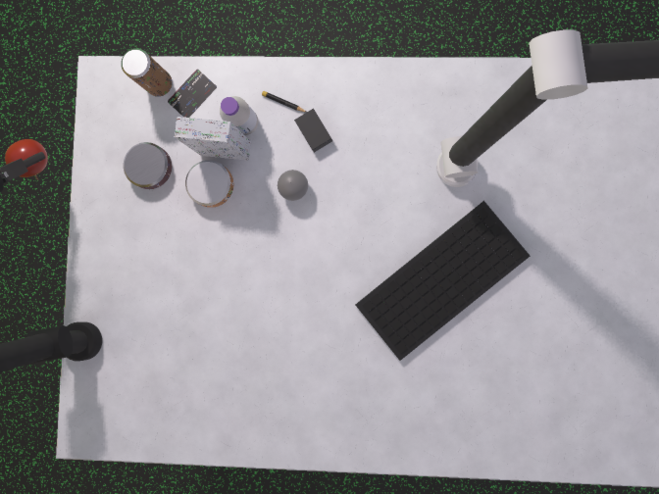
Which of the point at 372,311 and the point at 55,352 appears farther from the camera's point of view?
the point at 372,311

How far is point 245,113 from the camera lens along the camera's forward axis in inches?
56.93

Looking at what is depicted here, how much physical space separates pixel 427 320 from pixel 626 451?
417 mm

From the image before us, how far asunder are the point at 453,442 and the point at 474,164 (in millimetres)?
499

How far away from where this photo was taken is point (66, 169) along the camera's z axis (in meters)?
2.570

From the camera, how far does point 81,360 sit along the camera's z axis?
4.950 feet

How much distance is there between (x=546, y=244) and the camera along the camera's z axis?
4.790ft

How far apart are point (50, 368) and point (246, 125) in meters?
1.394

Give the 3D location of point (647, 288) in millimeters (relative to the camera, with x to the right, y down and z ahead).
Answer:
(567, 74, 1434)

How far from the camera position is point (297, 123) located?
1.503 m

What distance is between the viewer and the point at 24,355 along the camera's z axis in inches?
49.72

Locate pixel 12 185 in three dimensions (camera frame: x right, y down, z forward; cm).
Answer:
(-99.6, -19.3, 258.6)

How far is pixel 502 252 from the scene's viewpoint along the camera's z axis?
1451 millimetres

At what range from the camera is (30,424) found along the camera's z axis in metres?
2.521

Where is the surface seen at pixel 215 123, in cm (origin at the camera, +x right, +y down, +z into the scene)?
(-19.2, -20.9, 137.4)

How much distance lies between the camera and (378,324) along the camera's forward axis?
4.812 feet

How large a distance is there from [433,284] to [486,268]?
0.099m

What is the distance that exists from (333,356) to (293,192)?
30.7cm

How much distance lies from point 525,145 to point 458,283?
0.926ft
